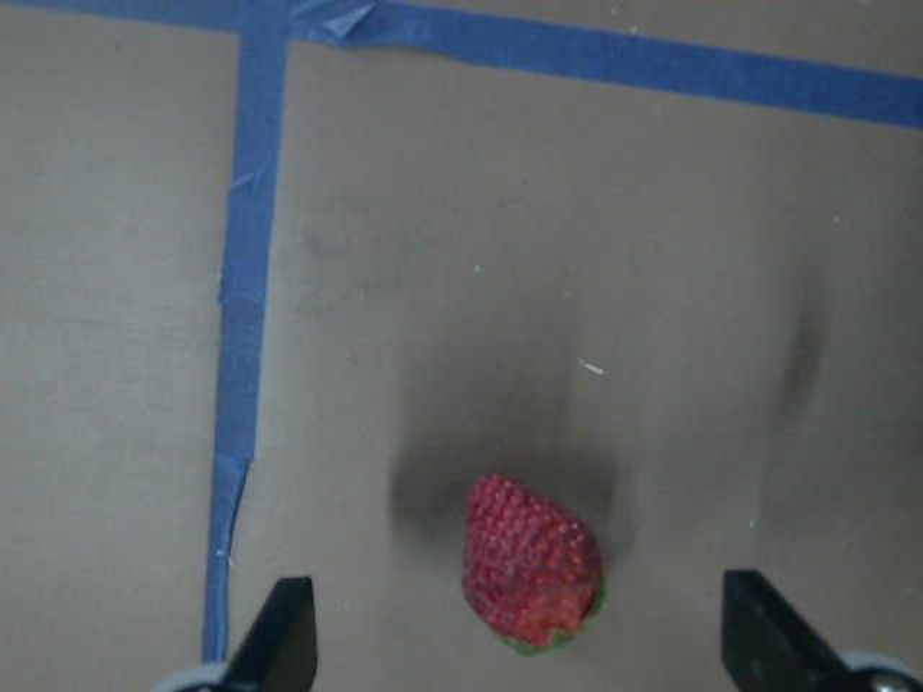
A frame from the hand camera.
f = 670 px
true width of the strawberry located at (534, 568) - 3.0 cm.
